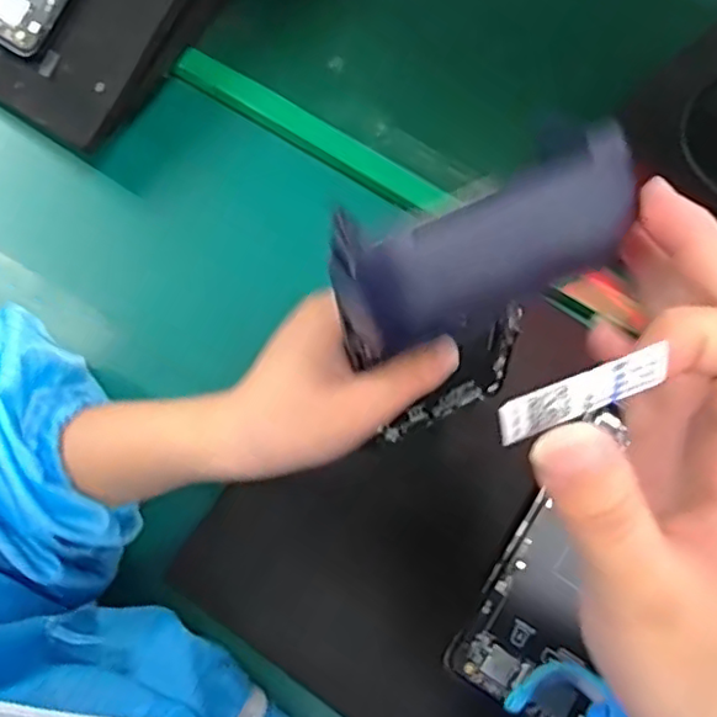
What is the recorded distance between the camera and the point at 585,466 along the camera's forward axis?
0.142 m

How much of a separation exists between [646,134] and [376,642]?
32.0cm

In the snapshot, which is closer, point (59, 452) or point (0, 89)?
point (59, 452)

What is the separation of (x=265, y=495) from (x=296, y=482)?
0.73 inches

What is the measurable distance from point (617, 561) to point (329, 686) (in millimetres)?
265

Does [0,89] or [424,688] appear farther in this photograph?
[0,89]

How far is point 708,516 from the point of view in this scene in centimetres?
15.7

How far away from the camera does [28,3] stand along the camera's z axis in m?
0.403

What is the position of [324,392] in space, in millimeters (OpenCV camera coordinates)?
(-13, 13, 272)

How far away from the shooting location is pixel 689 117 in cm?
39.8

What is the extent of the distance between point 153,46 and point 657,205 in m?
0.319

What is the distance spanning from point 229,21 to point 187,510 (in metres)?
0.305

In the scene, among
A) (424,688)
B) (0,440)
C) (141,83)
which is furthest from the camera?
(141,83)

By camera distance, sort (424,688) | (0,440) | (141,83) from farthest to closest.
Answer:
(141,83)
(424,688)
(0,440)

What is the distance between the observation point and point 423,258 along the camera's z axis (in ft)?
0.578

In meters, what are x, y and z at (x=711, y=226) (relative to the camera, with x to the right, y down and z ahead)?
(0.091, -0.034, 0.181)

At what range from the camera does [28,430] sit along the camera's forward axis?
315 mm

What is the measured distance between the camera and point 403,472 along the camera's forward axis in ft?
1.234

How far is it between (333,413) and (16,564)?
15.9cm

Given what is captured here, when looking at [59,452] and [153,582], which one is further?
[153,582]

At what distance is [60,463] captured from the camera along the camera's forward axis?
12.30 inches

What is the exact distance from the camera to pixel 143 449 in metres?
0.302

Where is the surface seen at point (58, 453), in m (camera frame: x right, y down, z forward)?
(-0.133, 0.042, 0.312)
